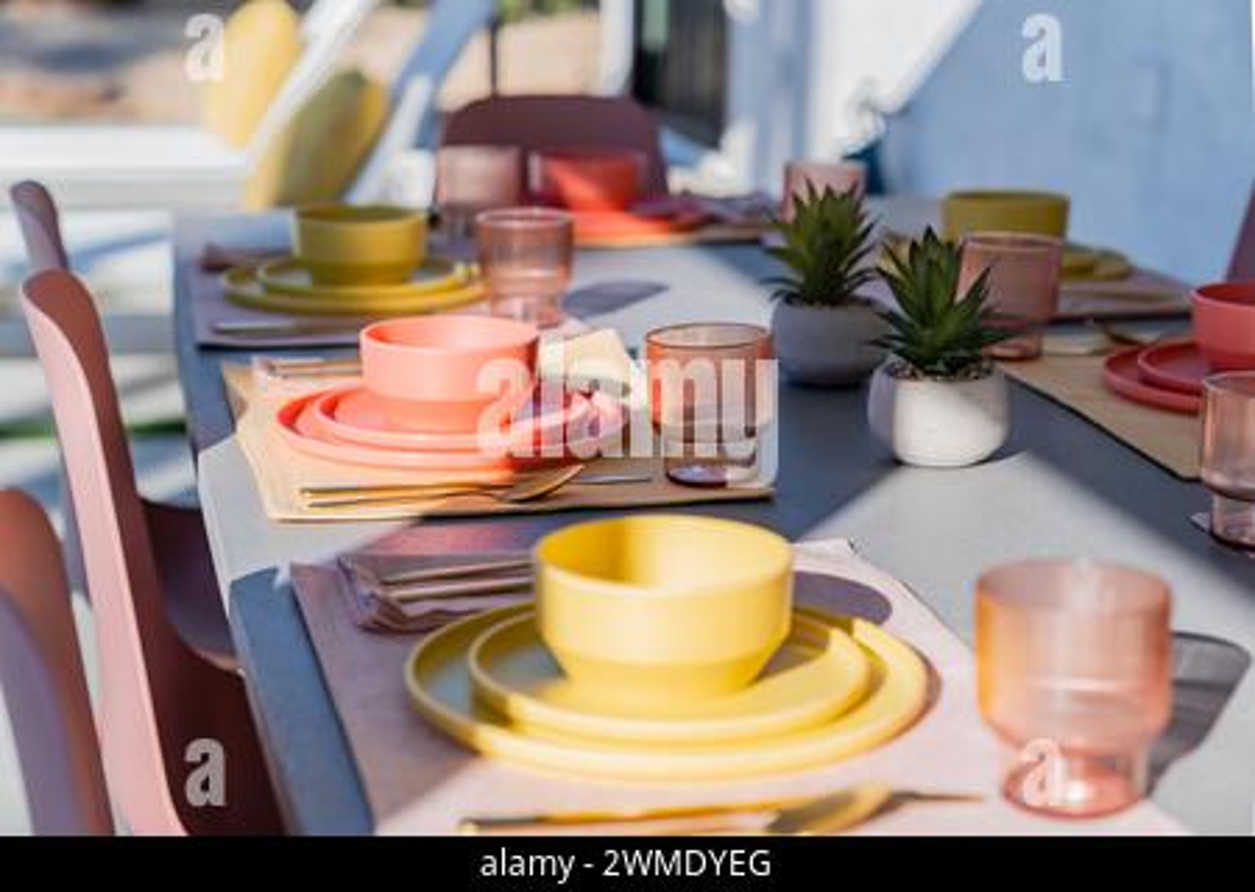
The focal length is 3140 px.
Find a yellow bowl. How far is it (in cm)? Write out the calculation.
Pixel: (662, 603)
Opposite edges: (536, 603), (790, 603)
Apparent size = 790 - 536 = 254 px
Real size ≈ 13.1 cm
Distance from the camera = focal length × real size / apparent size = 3140 × 13.1 / 254 = 161.9 cm
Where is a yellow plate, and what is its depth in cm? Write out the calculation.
Pixel: (667, 762)
Opposite edges: (416, 706), (913, 717)
Apparent size = √((913 - 416)² + (717 - 706)²) = 497 px
Real size ≈ 25.7 cm
Distance from the camera = focal length × real size / apparent size = 3140 × 25.7 / 497 = 162.4 cm
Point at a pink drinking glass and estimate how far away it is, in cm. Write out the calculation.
Pixel: (1075, 681)
Opposite edges: (1066, 561), (1086, 815)
Apparent size = √((1086 - 1066)² + (815 - 561)²) = 255 px
Real size ≈ 12.6 cm
Distance from the camera = focal length × real size / apparent size = 3140 × 12.6 / 255 = 155.2 cm
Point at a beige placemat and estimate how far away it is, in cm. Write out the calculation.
Pixel: (486, 784)
Opposite edges: (344, 717), (1172, 826)
Apparent size = √((1172 - 344)² + (826 - 717)²) = 835 px
Real size ≈ 43.2 cm
Distance from the camera = focal length × real size / apparent size = 3140 × 43.2 / 835 = 162.5 cm
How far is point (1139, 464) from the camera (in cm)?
224.2
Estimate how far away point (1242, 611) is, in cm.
186.2
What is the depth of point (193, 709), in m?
2.402
